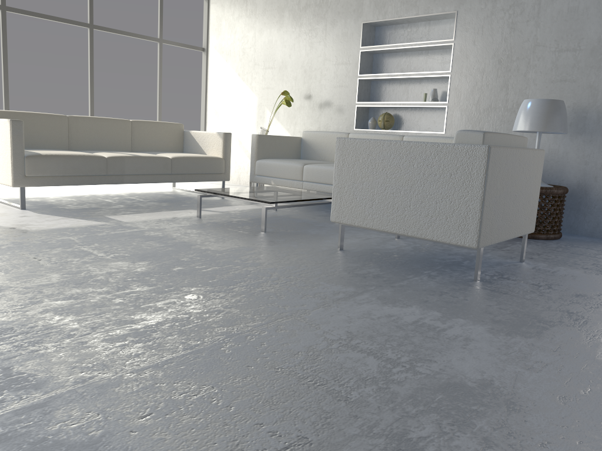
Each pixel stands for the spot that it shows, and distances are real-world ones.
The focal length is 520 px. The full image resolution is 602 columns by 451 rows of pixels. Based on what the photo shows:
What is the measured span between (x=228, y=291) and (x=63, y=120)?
297 cm

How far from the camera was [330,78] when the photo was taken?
16.8 ft

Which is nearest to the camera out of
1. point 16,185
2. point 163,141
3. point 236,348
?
point 236,348

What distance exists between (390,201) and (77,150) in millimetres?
2957

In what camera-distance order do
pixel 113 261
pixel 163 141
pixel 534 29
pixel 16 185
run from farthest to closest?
pixel 163 141 > pixel 534 29 > pixel 16 185 > pixel 113 261

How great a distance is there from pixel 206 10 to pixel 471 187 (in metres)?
6.21

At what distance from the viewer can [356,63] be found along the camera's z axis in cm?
491

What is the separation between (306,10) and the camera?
207 inches

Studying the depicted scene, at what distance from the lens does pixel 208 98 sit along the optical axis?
635 centimetres

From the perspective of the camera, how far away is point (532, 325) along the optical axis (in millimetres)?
1757

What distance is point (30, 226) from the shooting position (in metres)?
2.94

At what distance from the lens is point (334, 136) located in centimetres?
486

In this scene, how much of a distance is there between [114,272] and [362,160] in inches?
49.4

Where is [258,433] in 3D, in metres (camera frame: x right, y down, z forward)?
(-0.08, 0.41, 1.03)

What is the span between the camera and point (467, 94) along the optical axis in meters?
4.24

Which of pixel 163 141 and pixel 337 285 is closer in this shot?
pixel 337 285

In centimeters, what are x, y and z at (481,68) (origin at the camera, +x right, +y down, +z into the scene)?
(143, -125, 415)

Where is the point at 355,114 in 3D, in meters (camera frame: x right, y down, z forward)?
(0.52, -1.06, 4.97)

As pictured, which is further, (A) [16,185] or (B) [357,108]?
(B) [357,108]

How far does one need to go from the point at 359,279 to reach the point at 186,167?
103 inches

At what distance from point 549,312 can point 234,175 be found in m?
4.67

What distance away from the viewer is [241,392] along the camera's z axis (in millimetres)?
1184
